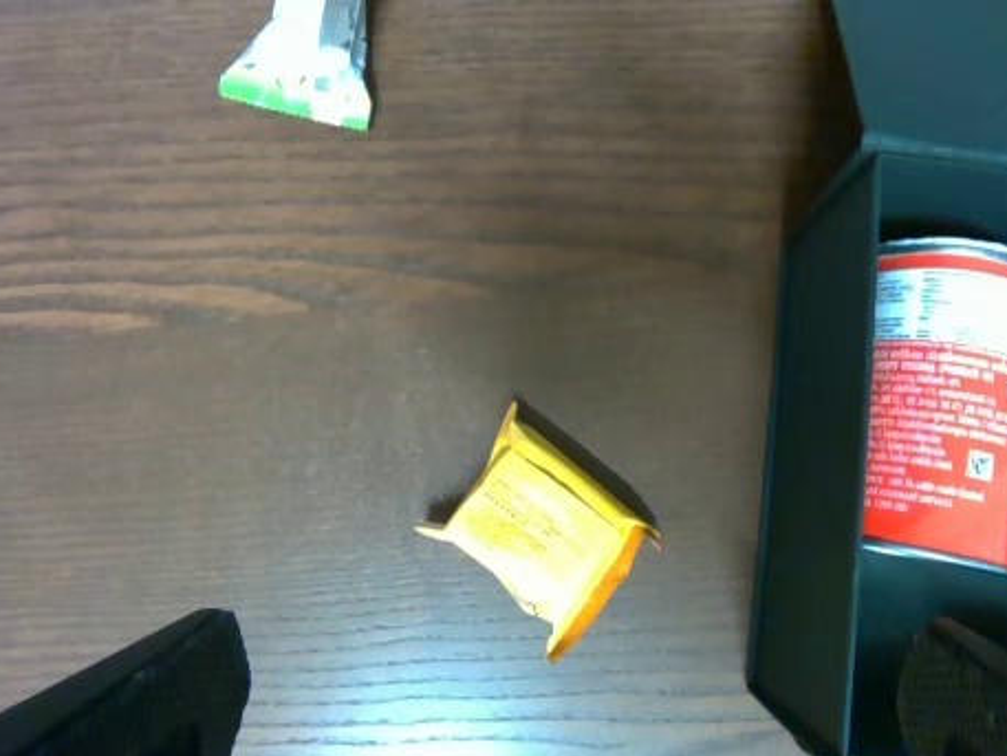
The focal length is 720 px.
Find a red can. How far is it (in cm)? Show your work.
Pixel: (964, 287)
Opposite edges: (931, 556), (971, 241)
Apparent span = √((971 - 931)² + (556 - 241)²) = 318 px
Physical span ≈ 10.0 cm
Depth = focal length · physical span / apparent span = 720 · 10.0 / 318 = 22.6 cm
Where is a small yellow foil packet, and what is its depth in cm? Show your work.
Pixel: (536, 525)
Opposite edges: (477, 483), (607, 599)
Apparent span = √((607 - 477)² + (599 - 483)²) = 174 px
Physical span ≈ 6.2 cm
Depth = focal length · physical span / apparent span = 720 · 6.2 / 174 = 25.7 cm
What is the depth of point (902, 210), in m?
0.251
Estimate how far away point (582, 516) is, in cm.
25.5
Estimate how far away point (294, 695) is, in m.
0.269
